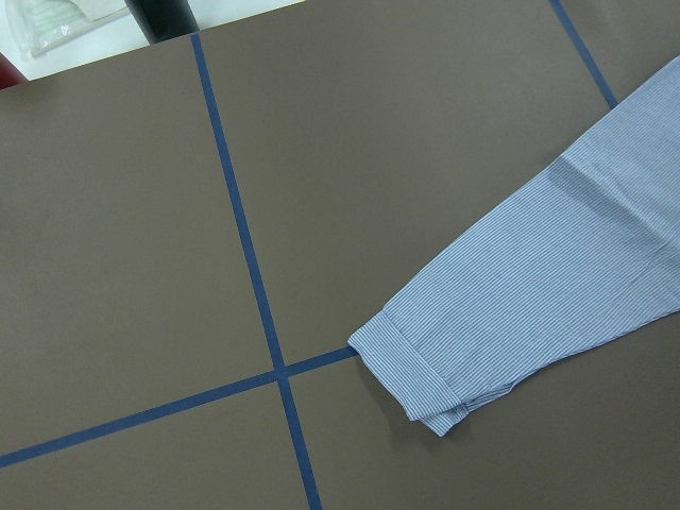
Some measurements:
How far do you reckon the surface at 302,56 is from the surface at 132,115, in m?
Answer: 0.20 m
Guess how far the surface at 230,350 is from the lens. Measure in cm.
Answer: 45 cm
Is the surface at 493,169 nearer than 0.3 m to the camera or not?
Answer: no
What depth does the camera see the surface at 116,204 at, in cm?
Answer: 51 cm
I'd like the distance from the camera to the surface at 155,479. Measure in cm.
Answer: 42 cm
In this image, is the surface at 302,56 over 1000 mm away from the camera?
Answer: no
